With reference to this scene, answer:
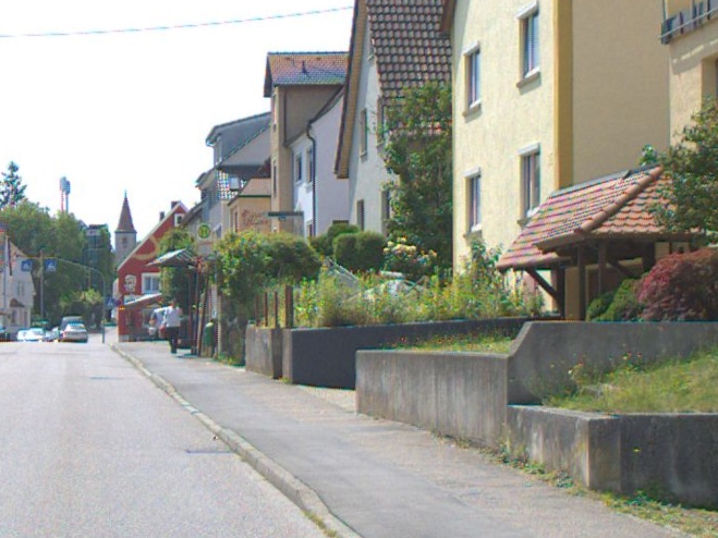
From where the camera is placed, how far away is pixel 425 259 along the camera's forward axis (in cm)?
3967

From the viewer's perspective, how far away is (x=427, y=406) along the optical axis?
20.4 metres

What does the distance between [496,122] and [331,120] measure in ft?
87.1

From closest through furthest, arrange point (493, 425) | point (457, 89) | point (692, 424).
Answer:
point (692, 424)
point (493, 425)
point (457, 89)

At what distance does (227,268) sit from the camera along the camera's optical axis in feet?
153

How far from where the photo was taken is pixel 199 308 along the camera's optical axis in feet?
183

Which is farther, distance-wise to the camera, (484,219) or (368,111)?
(368,111)

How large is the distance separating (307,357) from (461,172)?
12.5 meters

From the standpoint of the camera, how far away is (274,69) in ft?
238

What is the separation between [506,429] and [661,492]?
280 centimetres

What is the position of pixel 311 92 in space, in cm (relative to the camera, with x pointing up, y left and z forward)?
(692, 201, 7276)

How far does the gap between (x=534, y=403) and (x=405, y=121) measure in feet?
110

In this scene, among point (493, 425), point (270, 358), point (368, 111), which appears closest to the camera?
point (493, 425)

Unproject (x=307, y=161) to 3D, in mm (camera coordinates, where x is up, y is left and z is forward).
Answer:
(3998, 1998, 69110)

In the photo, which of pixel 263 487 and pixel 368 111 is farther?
pixel 368 111

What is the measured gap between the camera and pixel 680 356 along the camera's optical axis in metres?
16.3

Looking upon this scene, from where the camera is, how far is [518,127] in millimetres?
38398

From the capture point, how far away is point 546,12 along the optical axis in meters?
36.5

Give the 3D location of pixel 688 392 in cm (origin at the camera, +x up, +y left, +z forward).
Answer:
(-99, -273, 1520)

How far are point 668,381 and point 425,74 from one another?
1355 inches

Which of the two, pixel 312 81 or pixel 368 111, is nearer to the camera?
pixel 368 111

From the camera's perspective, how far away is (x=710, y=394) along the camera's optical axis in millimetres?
15070

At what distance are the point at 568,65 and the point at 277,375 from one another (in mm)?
8360
